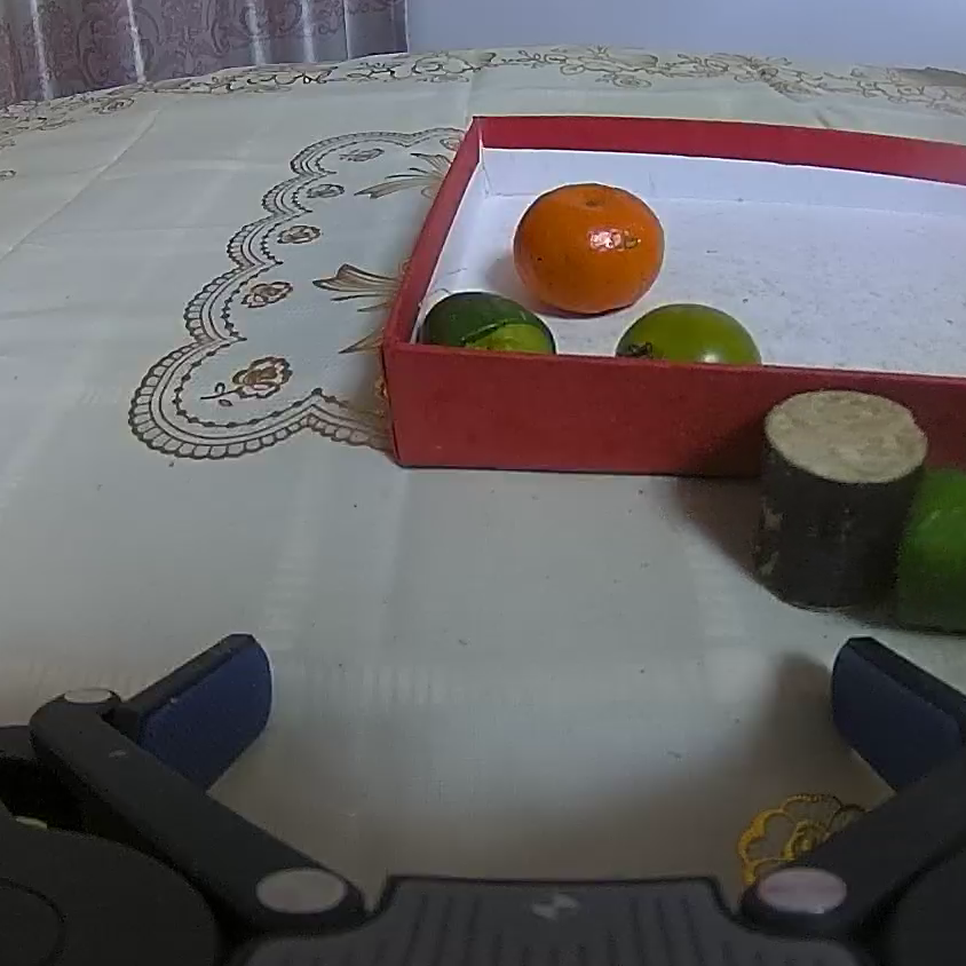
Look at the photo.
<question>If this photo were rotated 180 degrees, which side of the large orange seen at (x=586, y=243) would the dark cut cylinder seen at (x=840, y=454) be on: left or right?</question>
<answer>left</answer>
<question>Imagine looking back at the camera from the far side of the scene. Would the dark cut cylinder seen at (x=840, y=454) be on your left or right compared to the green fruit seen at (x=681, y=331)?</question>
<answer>left</answer>
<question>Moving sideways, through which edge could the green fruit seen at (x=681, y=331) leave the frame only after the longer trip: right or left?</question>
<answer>left</answer>
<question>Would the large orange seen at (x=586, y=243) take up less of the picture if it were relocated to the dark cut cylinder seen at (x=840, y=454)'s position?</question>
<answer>no</answer>
